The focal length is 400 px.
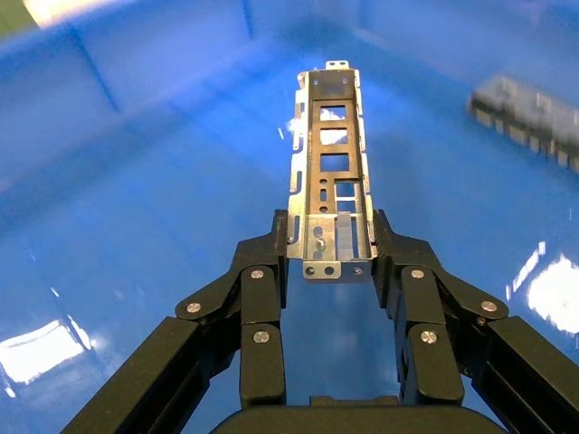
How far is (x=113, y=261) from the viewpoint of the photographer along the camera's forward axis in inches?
8.98

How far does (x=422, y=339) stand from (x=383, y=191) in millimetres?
154

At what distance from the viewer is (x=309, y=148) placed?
0.187 m

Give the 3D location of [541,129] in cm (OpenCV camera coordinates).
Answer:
(15.8, -5.5, 24.0)

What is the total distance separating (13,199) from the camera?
25.8 centimetres

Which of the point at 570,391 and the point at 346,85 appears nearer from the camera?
the point at 570,391

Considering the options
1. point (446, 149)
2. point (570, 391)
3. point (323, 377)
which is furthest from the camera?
point (446, 149)

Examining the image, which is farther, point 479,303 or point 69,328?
point 69,328

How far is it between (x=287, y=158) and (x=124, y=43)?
132 millimetres

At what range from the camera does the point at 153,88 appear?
0.988 ft

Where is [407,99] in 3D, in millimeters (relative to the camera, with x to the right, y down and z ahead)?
(86, -86, 284)

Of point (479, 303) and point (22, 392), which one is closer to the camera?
point (479, 303)

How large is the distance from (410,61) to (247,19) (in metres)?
0.135

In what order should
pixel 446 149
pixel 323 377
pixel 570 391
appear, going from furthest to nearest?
pixel 446 149, pixel 323 377, pixel 570 391

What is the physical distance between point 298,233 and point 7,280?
17.6cm

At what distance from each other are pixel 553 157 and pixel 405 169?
0.304ft

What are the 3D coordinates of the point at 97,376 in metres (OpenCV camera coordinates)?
(-0.093, 0.077, 0.192)

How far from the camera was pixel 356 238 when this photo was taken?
0.518 feet

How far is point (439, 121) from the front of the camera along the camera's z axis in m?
0.269

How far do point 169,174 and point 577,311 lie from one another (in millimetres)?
246

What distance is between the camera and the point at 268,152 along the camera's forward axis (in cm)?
27.0

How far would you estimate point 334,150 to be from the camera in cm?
18.5

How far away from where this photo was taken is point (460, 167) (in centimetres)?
24.4
